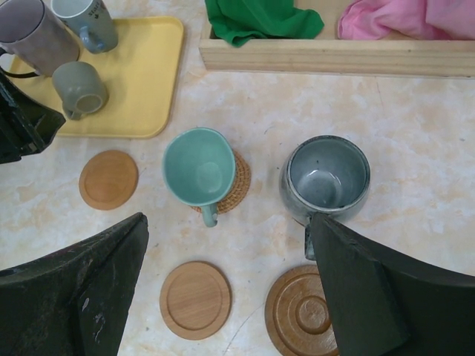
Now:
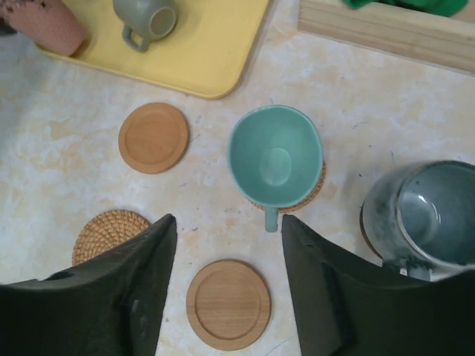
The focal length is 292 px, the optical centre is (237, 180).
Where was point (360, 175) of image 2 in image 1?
[277, 168]
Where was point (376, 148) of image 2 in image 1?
[285, 144]
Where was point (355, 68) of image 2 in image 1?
[256, 88]
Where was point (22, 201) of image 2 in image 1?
[2, 261]
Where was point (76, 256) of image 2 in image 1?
hidden
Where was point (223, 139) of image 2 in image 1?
hidden
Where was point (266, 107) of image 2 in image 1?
[186, 132]
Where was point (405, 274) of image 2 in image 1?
[313, 228]
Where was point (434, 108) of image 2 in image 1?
[321, 104]
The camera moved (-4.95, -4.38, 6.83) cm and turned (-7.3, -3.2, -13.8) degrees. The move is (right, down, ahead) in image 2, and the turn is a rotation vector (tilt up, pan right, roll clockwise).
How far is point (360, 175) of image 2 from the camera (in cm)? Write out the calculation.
In image 1: (277, 168)
Lens distortion: small
Corrected for the turn = (277, 168) rotated by (7.3, 3.2, 13.8) degrees = (300, 143)
Disparity in x = 300 - 360 = -60 px
Pixels from centre = 300 - 237 = 63 px
Depth = (focal length * move right - pixels from centre * move ahead) / disparity = (292 * (-4.95) - 63 * 6.83) / (-60) = (-1445.4 - 430.29) / (-60) = -1875.69 / (-60) = 31.3 cm
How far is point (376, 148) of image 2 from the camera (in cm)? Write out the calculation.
In image 1: (285, 144)
Lens distortion: small
Corrected for the turn = (285, 144) rotated by (7.3, 3.2, 13.8) degrees = (315, 120)
Disparity in x = 315 - 376 = -61 px
Pixels from centre = 315 - 237 = 78 px
Depth = (focal length * move right - pixels from centre * move ahead) / disparity = (292 * (-4.95) - 78 * 6.83) / (-61) = (-1445.4 - 532.74) / (-61) = -1978.14 / (-61) = 32.4 cm
